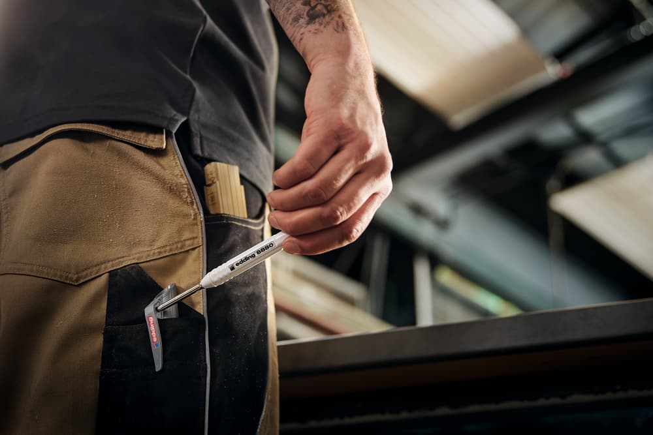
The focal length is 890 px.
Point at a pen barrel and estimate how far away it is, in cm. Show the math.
Position in the image: (244, 261)
Edges: (200, 285), (287, 236)
Size in the image = √((287 − 200)² + (285 − 236)²) = 100 px
Physical size ≈ 7.3 cm
Depth = focal length × physical size / size in the image = 890 × 7.3 / 100 = 65.0 cm
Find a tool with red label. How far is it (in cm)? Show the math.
Position in the image: (207, 281)
Edges: (147, 329), (282, 231)
Size in the image = √((282 − 147)² + (329 − 231)²) = 167 px
Physical size ≈ 12.1 cm
Depth = focal length × physical size / size in the image = 890 × 12.1 / 167 = 64.5 cm
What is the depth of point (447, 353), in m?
0.88
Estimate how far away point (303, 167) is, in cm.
60.9
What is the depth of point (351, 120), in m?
0.63
